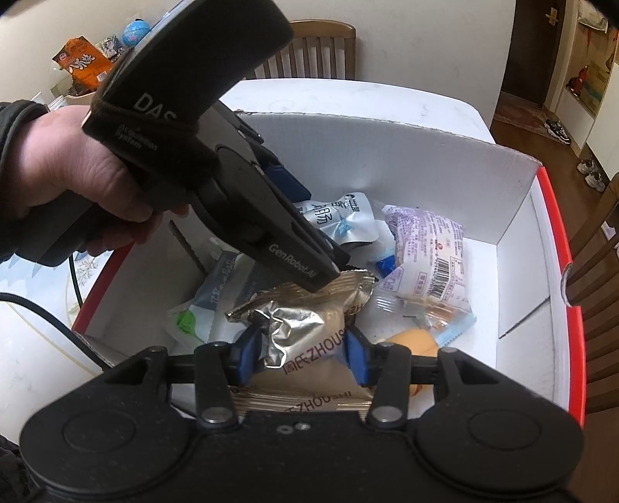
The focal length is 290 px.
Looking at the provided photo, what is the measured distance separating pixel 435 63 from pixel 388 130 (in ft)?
3.374

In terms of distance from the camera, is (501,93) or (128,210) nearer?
(128,210)

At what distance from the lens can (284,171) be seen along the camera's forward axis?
21.2cm

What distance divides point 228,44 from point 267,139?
17.1cm

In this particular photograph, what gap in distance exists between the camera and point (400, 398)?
0.203ft

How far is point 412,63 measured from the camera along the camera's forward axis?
2.820 ft

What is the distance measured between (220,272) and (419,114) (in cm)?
39.2

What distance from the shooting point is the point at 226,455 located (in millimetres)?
44

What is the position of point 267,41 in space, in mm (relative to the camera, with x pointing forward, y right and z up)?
(70, -11, 71)

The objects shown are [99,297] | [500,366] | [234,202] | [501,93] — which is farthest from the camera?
[501,93]

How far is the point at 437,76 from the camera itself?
869 mm

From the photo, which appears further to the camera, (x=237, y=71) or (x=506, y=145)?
(x=506, y=145)

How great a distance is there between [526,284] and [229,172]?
0.685ft

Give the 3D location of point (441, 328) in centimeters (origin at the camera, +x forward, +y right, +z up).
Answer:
(19.6, 10.3, -4.8)

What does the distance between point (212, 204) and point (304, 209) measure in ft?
0.472

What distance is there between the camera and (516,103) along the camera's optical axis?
1.773 metres

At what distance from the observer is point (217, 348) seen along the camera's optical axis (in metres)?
0.095

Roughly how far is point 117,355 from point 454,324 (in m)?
0.239

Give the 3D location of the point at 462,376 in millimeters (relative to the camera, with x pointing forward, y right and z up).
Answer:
(74, 49, -34)

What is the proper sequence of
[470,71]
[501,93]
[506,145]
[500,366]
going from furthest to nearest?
1. [501,93]
2. [506,145]
3. [470,71]
4. [500,366]

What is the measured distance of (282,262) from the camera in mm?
125

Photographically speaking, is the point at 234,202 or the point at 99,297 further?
the point at 99,297

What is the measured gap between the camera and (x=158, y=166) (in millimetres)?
87
